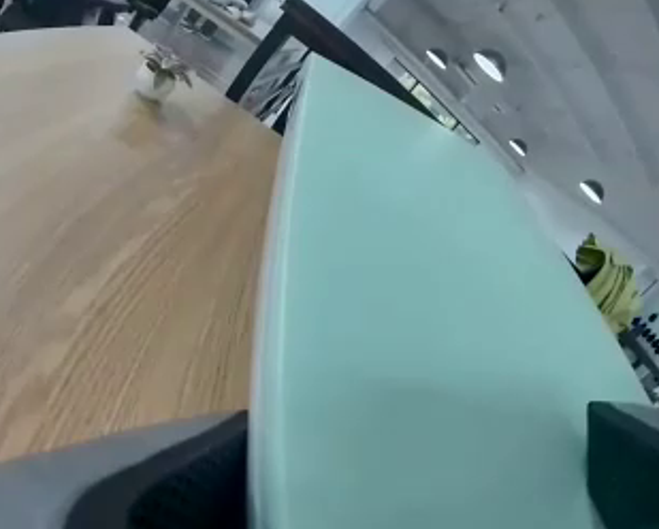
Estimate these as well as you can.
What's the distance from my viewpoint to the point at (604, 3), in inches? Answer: 81.5 in
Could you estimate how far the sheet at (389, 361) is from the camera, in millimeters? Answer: 83 mm
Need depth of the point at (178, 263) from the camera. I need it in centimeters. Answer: 29.7 cm
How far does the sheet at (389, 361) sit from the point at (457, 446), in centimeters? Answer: 2.9 cm
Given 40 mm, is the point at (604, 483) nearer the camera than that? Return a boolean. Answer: false
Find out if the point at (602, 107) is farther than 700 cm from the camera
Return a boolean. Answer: false
